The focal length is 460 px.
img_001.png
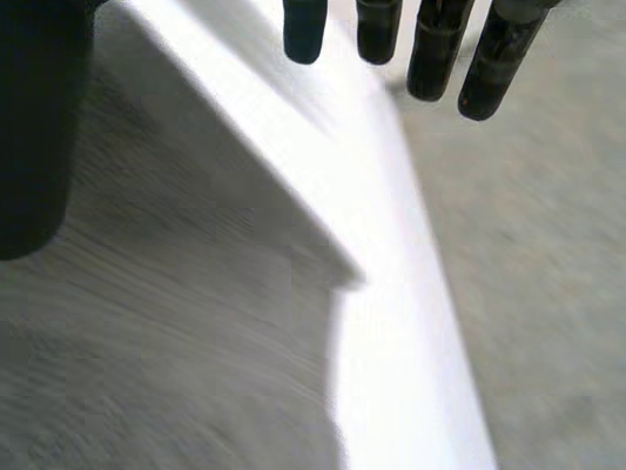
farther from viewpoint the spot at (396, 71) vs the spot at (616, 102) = spot at (396, 71)
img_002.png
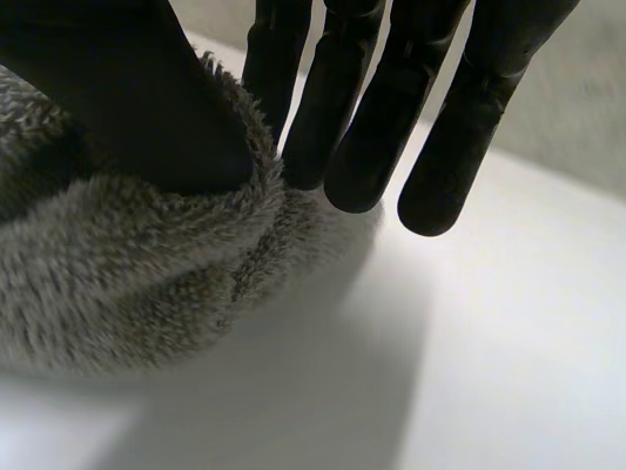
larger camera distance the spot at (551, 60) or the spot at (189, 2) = spot at (189, 2)
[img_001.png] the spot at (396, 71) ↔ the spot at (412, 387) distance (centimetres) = 57.8
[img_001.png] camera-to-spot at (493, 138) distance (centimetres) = 74.0
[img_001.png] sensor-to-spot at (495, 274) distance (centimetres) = 66.3
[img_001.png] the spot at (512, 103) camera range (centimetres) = 74.3
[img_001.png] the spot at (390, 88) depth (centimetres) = 85.2
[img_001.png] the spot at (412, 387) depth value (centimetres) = 45.7
